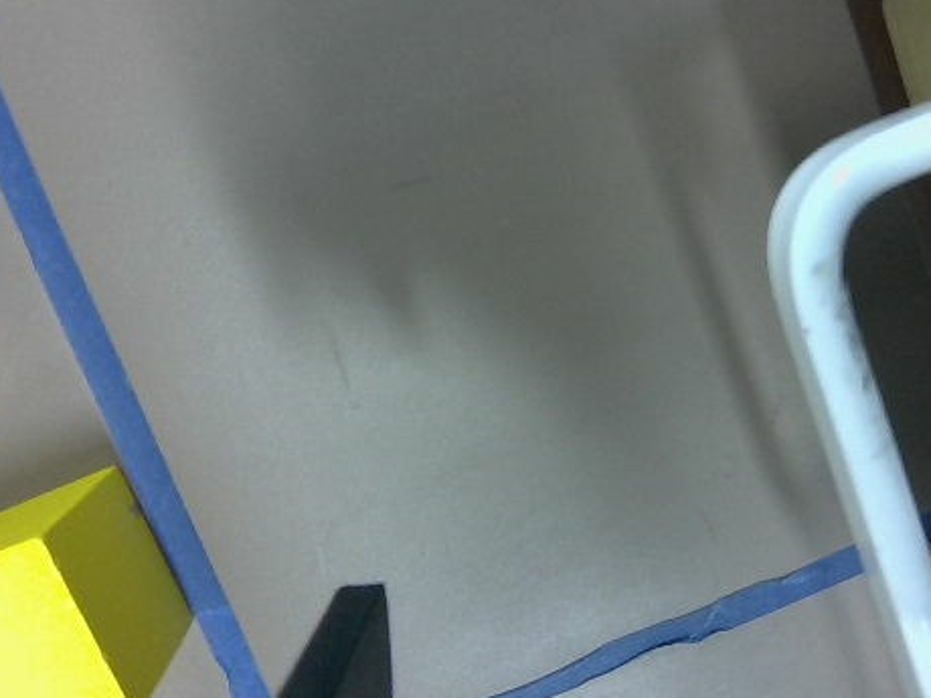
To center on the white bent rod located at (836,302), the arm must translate right.
